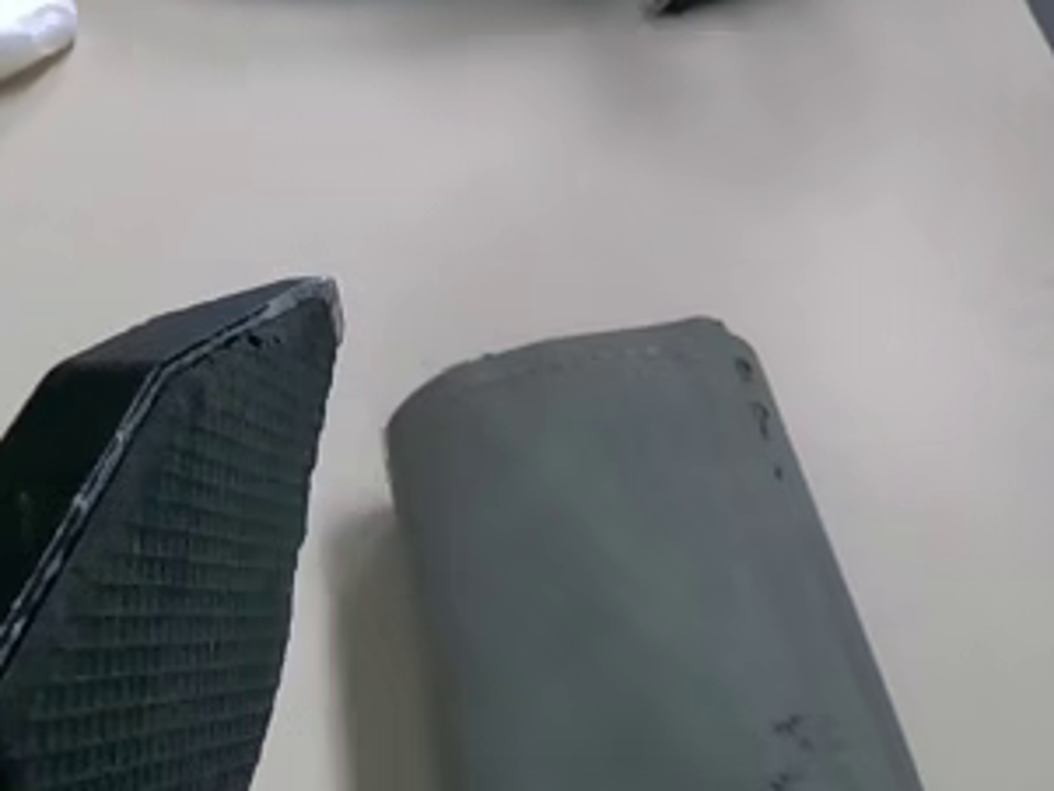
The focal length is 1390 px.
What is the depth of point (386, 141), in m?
0.278
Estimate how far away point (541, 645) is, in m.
0.173
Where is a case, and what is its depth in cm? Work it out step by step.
Pixel: (663, 694)
Edges: (443, 742), (879, 676)
Size in the image = √((879 - 443)² + (742 - 676)²) = 441 px
Real size ≈ 5.5 cm
Distance from the camera = focal length · real size / size in the image = 1390 · 5.5 / 441 = 17.3 cm
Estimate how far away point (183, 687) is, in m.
0.073
